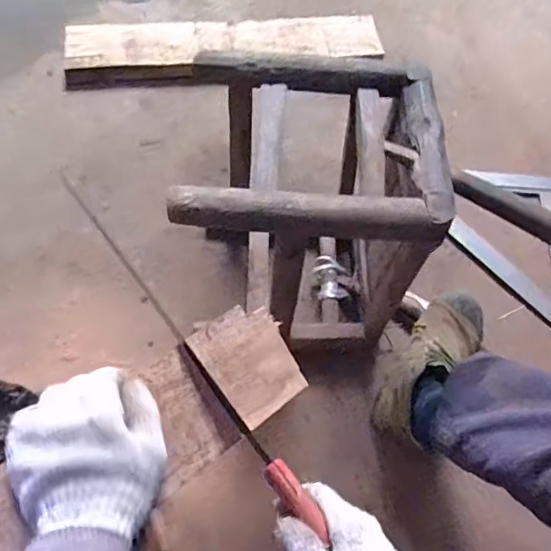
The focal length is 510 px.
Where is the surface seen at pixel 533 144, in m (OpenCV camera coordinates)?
(0.573, -0.291, 1.127)

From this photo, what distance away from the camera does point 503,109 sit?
1146 mm

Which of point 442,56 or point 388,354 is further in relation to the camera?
point 442,56

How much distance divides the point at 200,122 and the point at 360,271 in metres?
0.496

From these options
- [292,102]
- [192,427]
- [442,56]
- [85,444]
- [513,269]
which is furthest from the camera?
[442,56]

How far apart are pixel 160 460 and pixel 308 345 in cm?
43.0

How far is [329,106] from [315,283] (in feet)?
1.303

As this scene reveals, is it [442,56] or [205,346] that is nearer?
[205,346]

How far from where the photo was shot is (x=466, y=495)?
792 mm

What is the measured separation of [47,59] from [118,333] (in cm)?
64.3

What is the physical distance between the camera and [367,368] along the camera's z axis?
0.820 meters

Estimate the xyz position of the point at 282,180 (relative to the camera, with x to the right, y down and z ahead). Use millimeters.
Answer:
(15, -209, 1118)

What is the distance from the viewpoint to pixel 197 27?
108.5 centimetres

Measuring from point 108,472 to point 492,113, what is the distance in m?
1.127

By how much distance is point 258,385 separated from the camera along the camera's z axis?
1.636 feet

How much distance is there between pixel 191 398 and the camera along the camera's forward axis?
0.473 m

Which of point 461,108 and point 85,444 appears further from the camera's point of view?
point 461,108

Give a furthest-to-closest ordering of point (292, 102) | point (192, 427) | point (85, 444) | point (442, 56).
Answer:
point (442, 56), point (292, 102), point (192, 427), point (85, 444)

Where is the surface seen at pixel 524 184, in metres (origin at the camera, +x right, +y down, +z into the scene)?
(0.497, -0.182, 1.013)

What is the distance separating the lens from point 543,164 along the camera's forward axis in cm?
112.2

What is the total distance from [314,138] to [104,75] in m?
0.455

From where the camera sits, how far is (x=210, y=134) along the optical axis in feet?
3.552

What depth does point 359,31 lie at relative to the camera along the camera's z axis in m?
1.164
